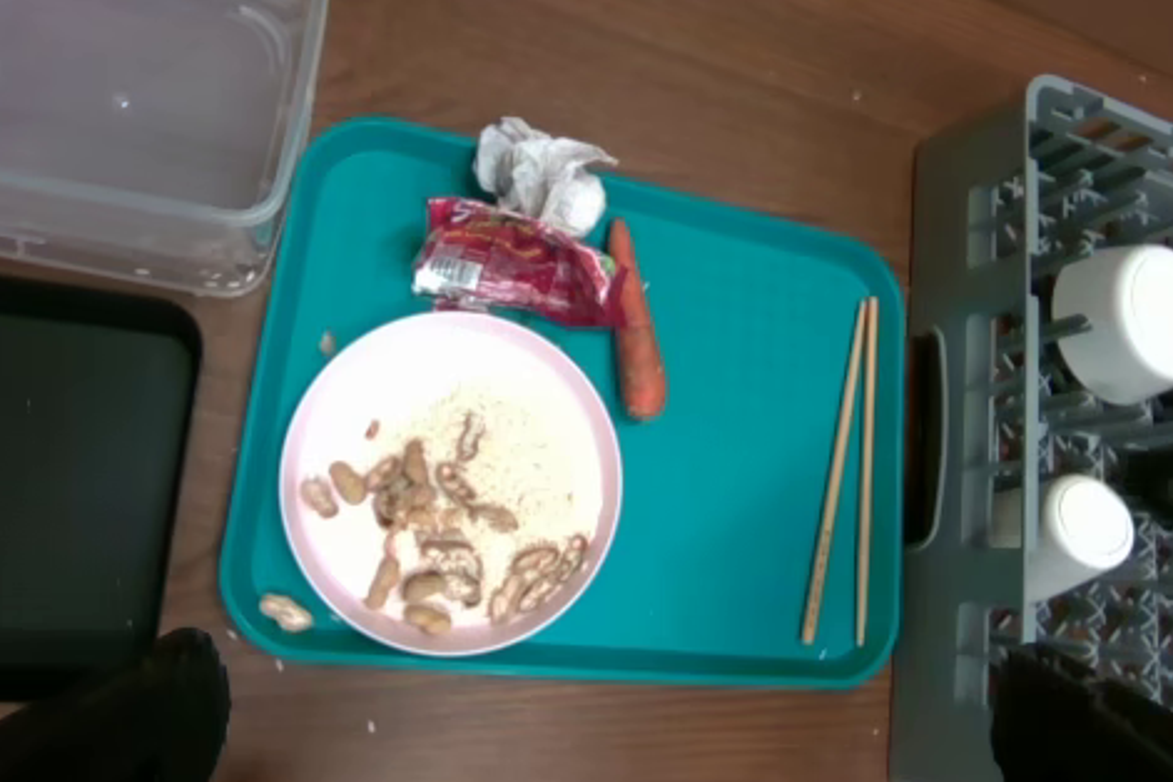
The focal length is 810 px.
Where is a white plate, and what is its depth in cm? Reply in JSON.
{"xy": [407, 362], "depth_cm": 45.0}
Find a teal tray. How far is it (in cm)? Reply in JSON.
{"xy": [691, 608], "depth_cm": 49.8}
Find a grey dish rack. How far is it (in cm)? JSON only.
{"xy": [1072, 175], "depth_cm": 63.2}
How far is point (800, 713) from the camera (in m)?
0.513
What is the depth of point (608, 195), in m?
0.522
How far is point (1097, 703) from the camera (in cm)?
7.7
